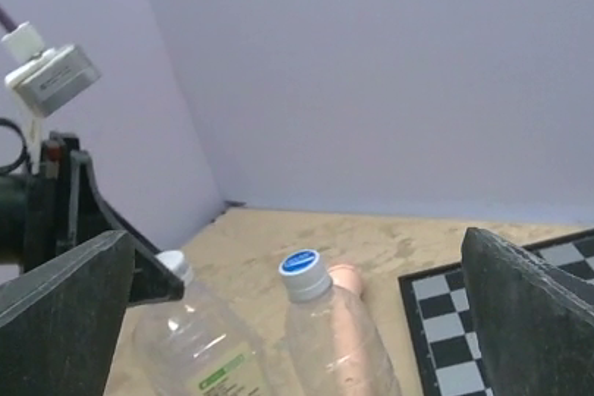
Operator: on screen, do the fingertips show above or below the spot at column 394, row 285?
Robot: above
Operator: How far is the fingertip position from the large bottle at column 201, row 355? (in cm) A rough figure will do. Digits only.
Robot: 28
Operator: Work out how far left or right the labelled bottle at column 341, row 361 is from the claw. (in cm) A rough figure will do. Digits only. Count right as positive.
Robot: 3
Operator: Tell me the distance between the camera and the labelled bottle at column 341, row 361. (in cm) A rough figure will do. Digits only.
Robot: 39
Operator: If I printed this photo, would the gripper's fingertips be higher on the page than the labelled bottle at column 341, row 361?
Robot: yes
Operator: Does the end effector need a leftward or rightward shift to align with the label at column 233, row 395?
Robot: left
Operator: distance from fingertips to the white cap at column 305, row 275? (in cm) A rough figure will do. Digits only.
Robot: 23
